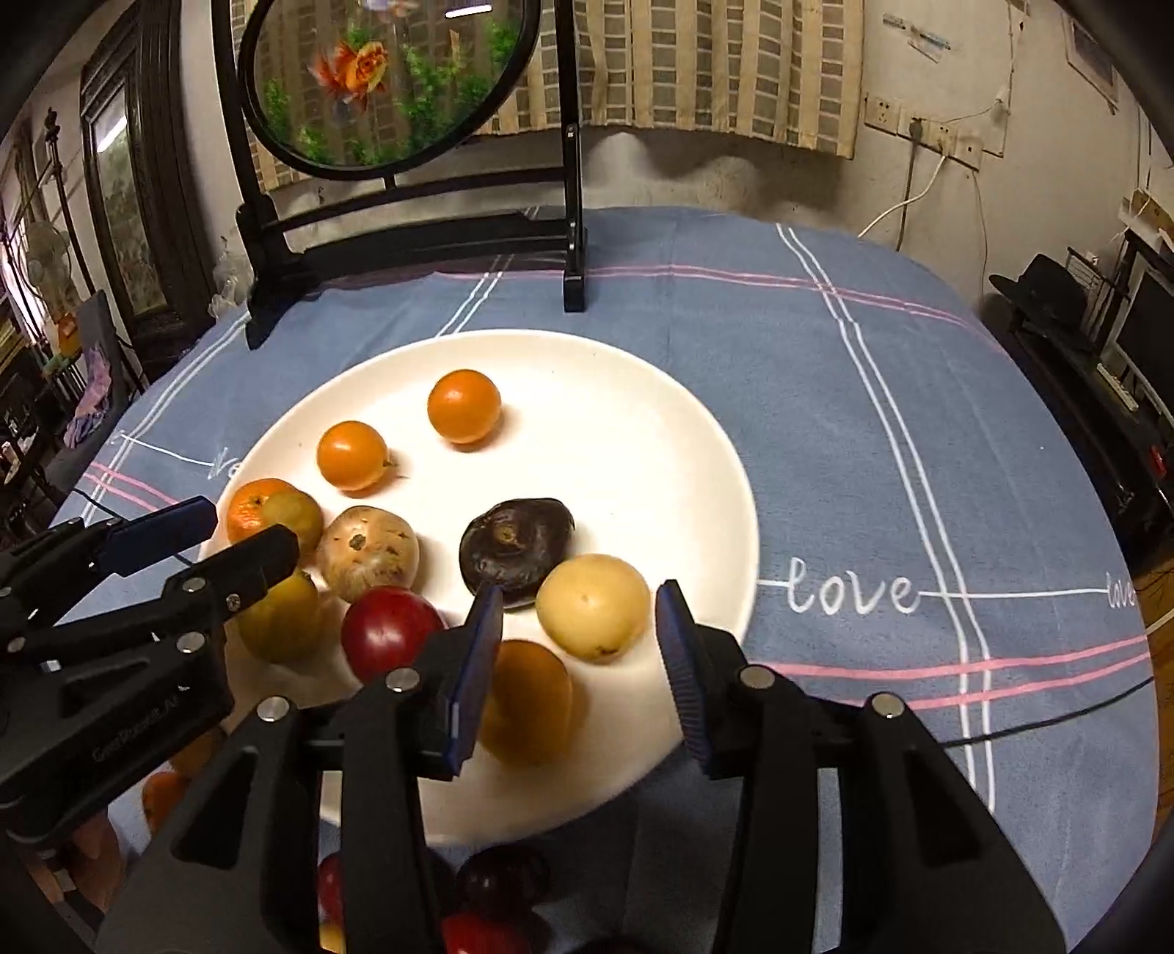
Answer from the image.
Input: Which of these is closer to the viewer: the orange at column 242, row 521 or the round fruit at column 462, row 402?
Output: the orange
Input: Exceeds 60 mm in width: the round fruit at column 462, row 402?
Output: no
